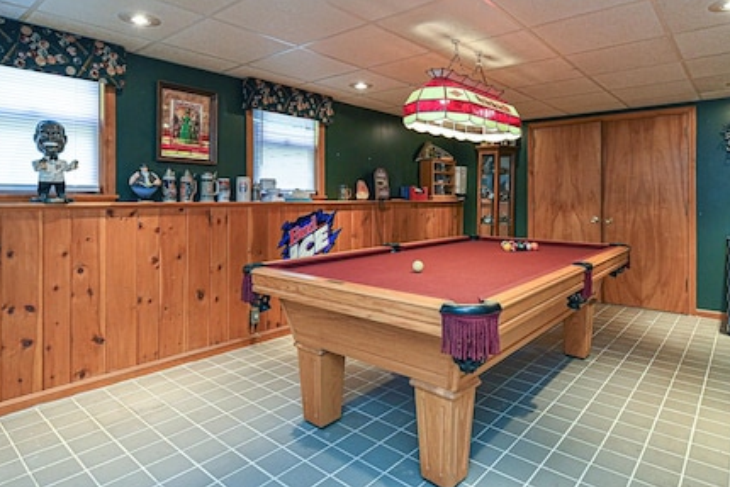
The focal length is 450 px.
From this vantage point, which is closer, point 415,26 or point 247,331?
point 415,26

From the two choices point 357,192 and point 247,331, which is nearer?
point 247,331

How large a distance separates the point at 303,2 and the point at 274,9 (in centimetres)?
21

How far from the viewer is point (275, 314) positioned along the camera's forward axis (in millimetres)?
4473

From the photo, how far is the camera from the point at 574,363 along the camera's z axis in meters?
3.66

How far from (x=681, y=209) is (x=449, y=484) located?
182 inches

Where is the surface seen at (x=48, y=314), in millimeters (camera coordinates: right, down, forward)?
(-2057, 444, 3080)

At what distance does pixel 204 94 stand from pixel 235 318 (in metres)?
2.01

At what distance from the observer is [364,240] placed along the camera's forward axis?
5112 mm

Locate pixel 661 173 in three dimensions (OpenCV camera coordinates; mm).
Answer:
(3529, -842, 5148)

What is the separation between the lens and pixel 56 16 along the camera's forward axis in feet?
9.07

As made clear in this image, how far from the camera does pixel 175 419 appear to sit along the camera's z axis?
2.85 m

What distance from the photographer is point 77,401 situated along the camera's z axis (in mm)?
3135

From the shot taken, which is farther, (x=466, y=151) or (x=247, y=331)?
(x=466, y=151)

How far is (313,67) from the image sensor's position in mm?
3809

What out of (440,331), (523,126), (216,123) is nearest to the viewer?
(440,331)

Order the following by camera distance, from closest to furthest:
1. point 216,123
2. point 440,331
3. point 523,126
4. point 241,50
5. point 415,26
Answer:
1. point 440,331
2. point 415,26
3. point 241,50
4. point 216,123
5. point 523,126

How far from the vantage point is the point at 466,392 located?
211 cm

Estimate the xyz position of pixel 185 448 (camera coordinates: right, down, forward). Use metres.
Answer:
(-0.93, 1.06, 2.53)

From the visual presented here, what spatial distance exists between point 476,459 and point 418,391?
57 centimetres

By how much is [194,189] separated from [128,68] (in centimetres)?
108

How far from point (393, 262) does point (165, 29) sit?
2.24 m

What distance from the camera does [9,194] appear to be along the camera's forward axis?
3047 millimetres
